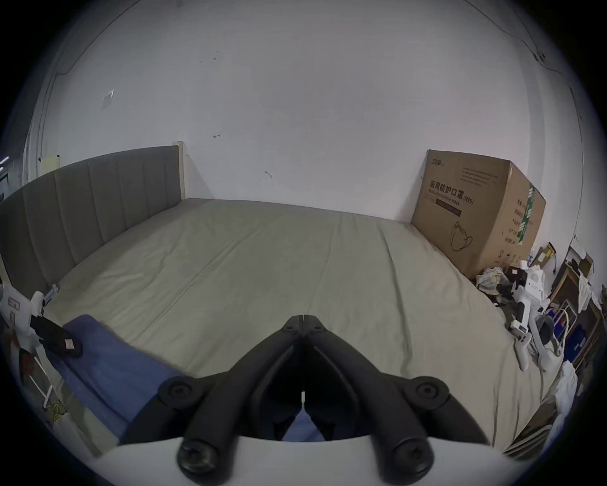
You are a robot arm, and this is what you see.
The surface at (440, 239) lies at roughly 72 centimetres from the camera.
Measured in 3D, the distance from the surface at (267, 183) to the surface at (318, 264) is 66 centimetres.
Behind the surface at (209, 258), at a greater camera distance, sits the surface at (267, 183), by 51 centimetres.
Comparing how far the surface at (372, 300) and the surface at (414, 246) are from the camera, the nearer is the surface at (372, 300).
